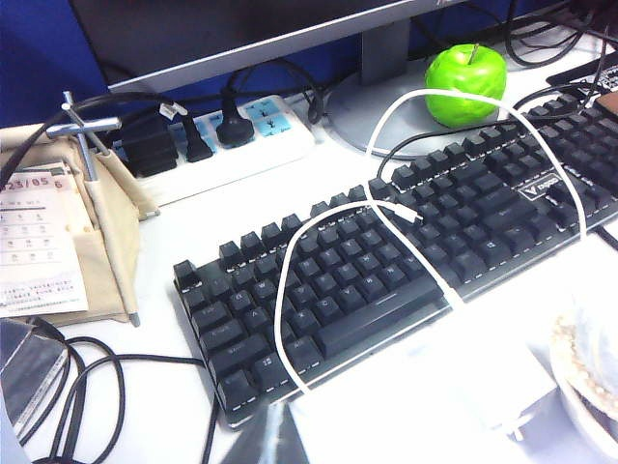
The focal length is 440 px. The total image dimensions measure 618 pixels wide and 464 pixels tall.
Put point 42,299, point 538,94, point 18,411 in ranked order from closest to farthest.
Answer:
point 18,411 → point 42,299 → point 538,94

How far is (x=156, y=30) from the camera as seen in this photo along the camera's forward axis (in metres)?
0.321

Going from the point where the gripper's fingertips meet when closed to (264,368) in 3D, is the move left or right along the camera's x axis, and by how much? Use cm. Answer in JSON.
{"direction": "left", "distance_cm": 2.5}

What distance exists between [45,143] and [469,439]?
33.8 centimetres

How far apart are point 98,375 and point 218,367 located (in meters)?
0.108

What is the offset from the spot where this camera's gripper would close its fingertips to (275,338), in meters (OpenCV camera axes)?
(-0.019, 0.033, 0.200)

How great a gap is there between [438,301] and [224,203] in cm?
23.7

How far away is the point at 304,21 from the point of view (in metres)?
0.365

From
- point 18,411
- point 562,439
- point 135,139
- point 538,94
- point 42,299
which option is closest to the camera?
point 562,439

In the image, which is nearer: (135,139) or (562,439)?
(562,439)

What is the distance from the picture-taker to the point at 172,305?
0.367 metres

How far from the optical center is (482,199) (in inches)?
14.41

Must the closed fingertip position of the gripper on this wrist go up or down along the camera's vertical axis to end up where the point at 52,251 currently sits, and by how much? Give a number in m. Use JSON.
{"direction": "up", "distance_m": 0.024}

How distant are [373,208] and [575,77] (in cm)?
36.9

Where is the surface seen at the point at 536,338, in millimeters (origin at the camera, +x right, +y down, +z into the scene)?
(158, 76, 318)

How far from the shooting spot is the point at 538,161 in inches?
15.33

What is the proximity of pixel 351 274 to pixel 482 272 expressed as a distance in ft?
0.321

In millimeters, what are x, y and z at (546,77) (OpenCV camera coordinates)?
(288, -195, 554)

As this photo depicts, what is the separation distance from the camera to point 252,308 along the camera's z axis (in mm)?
320

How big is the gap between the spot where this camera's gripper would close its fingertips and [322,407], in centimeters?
21.6

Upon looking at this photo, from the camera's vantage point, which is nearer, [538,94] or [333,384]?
[333,384]

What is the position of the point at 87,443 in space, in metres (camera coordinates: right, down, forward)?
(-0.154, 0.141, 0.295)

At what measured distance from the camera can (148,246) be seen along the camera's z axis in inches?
16.38

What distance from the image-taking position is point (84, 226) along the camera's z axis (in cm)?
32.2

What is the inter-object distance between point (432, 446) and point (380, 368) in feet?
0.189

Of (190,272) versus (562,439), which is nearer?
(562,439)

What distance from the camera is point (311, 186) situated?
453 millimetres
